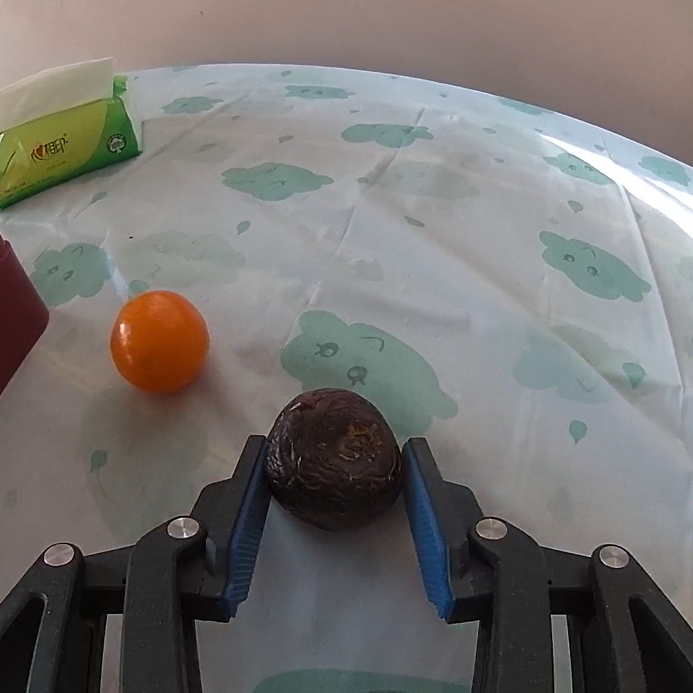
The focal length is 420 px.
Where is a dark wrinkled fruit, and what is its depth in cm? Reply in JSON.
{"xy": [331, 463], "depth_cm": 10.2}
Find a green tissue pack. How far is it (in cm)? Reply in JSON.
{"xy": [49, 150], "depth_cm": 23.4}
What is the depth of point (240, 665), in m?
0.087
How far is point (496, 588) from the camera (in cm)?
6.0
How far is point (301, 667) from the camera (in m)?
0.088
